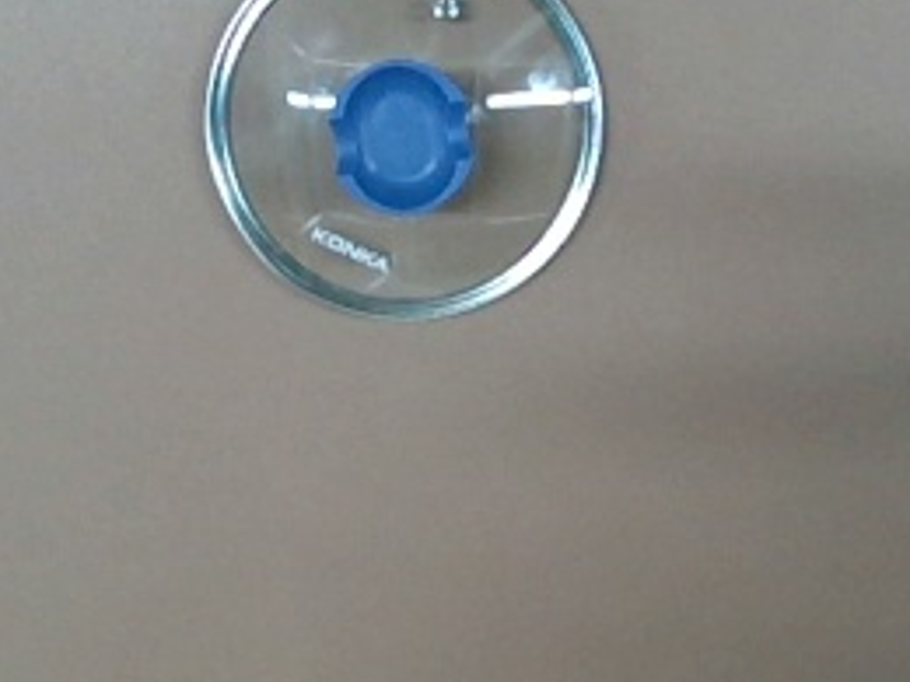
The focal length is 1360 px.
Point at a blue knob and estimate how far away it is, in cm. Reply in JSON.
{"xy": [404, 113], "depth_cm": 54.5}
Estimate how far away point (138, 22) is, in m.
0.587
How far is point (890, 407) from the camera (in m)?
0.631
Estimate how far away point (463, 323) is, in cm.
61.8
